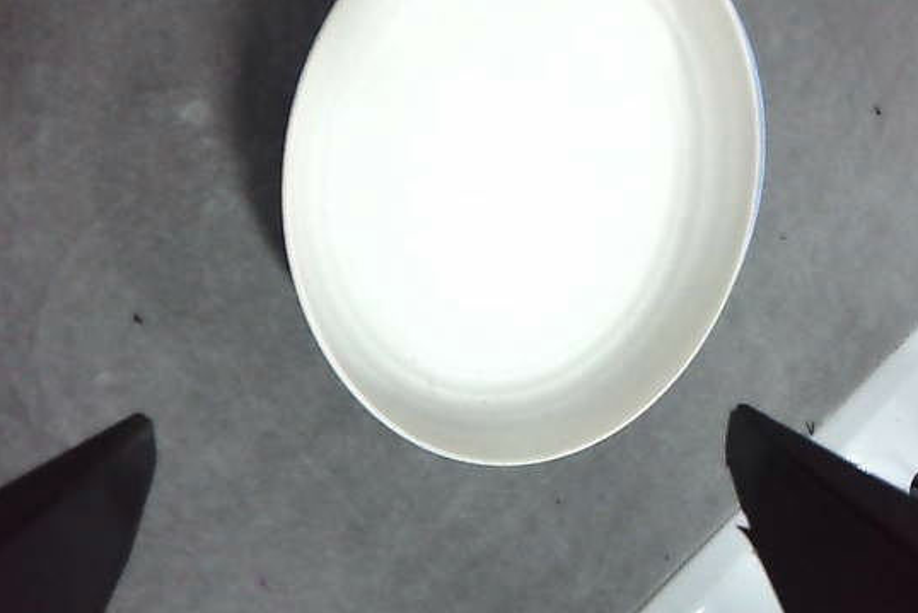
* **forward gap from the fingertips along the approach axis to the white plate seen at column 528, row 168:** 7.2 in.
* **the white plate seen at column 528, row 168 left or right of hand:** Right.
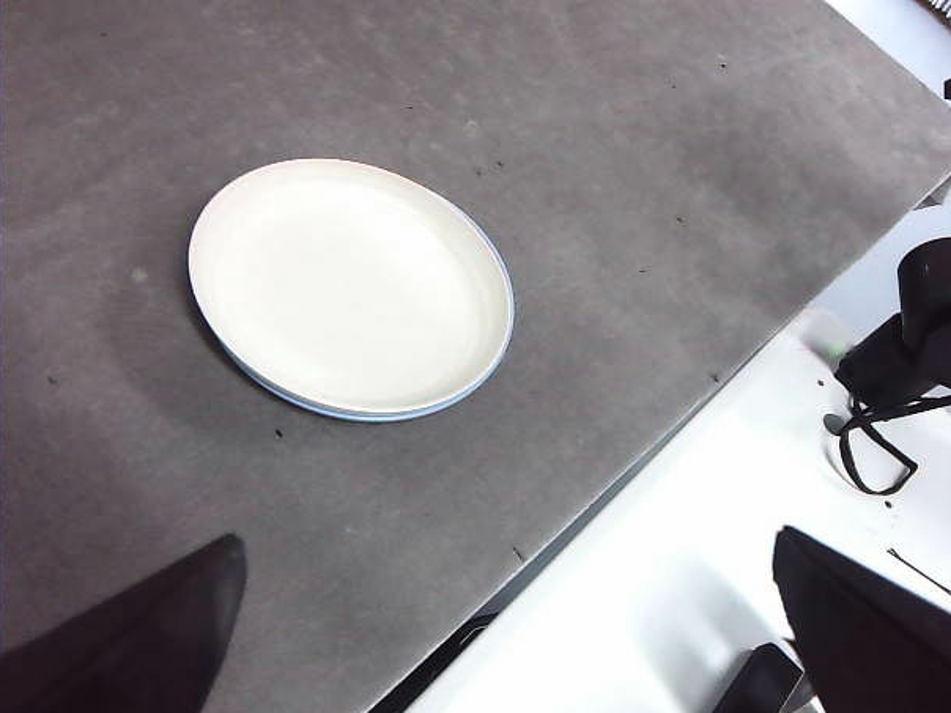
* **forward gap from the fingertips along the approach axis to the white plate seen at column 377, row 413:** 11.6 in.
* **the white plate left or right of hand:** Left.
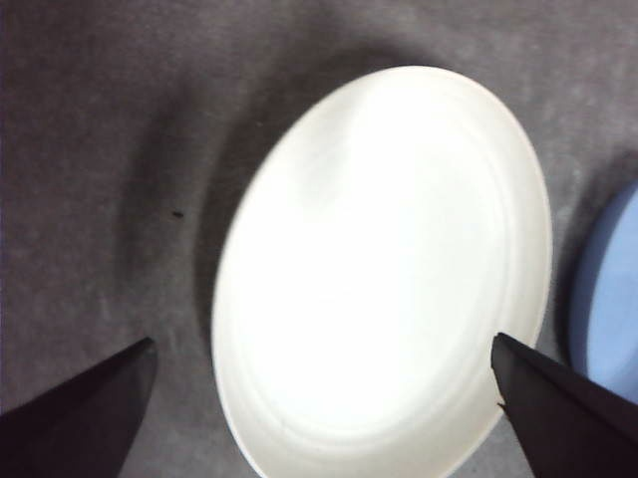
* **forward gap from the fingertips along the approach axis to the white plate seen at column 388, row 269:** 4.1 in.
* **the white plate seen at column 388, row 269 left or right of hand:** Right.
